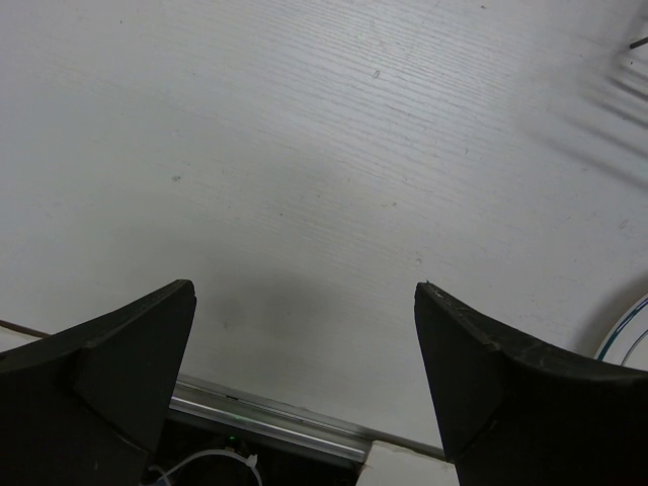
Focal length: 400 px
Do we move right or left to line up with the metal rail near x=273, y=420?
left

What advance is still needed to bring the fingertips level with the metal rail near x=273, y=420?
0.2 inches

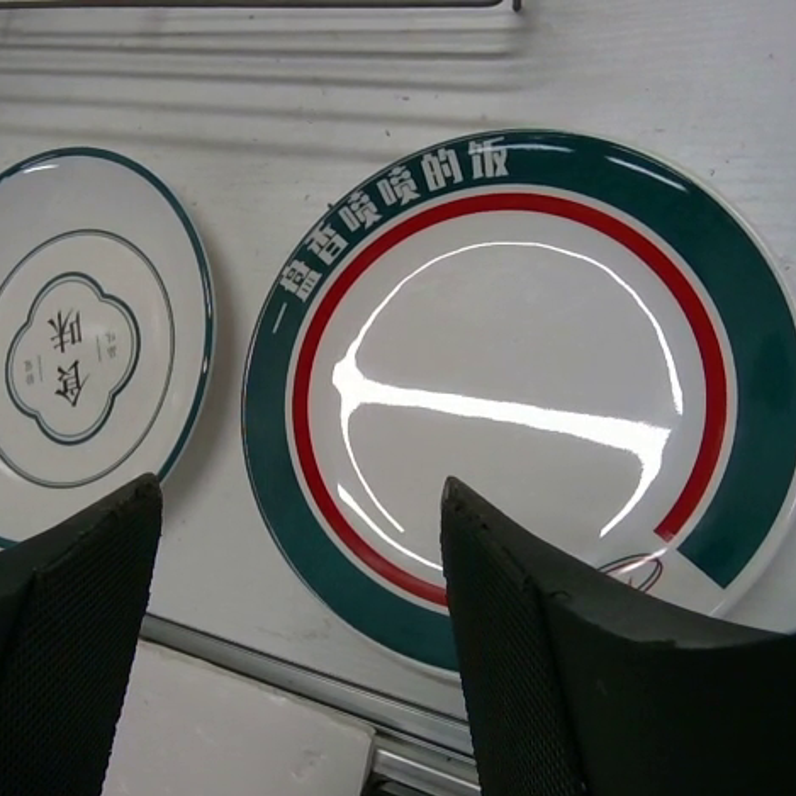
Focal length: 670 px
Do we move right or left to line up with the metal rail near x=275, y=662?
left

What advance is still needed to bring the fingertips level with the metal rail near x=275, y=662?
0.7 inches

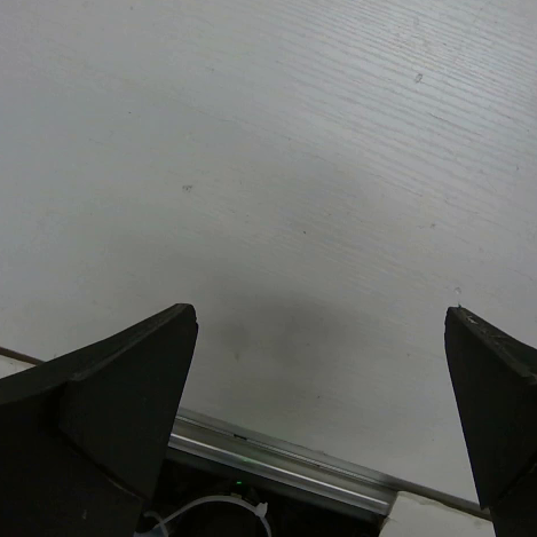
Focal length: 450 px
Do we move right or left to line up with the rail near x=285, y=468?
left

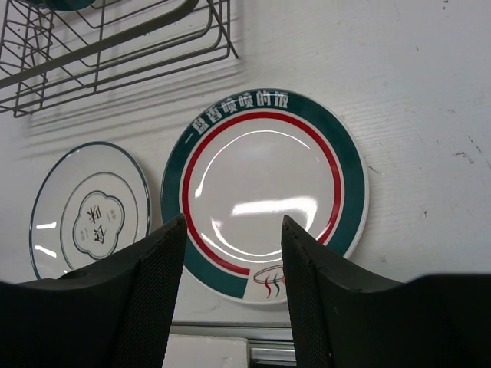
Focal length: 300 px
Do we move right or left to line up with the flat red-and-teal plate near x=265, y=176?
right

